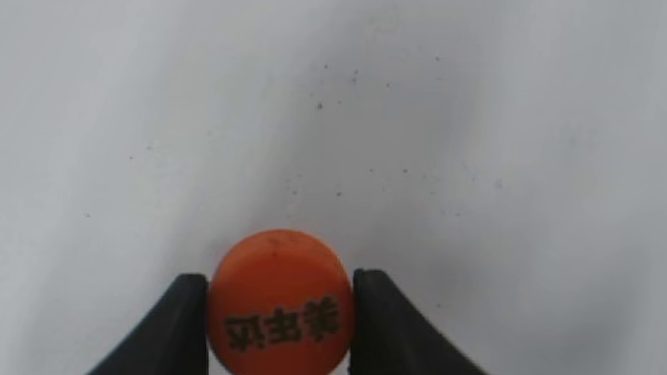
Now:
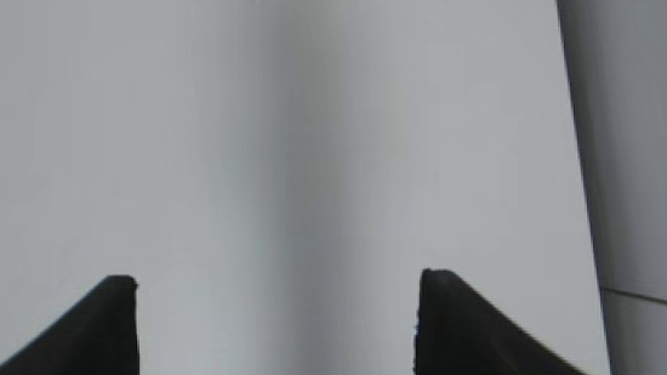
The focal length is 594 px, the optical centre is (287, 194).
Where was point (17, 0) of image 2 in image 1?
out of view
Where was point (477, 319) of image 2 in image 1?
on the gripper
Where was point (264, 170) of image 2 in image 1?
out of view
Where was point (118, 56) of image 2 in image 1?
out of view
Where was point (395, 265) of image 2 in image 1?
out of view
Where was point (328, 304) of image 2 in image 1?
out of view
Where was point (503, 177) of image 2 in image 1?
out of view
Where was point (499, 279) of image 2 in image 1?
out of view
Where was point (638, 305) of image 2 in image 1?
out of view
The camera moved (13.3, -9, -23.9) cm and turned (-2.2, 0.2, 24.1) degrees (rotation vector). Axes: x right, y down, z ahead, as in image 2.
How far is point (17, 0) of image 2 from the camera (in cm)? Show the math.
In image 1: out of view, so can't triangulate
Estimated depth ≈ 37.5 cm
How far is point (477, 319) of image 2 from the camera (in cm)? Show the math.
In image 1: it moves with the camera, so can't triangulate
Estimated depth ≈ 9.7 cm
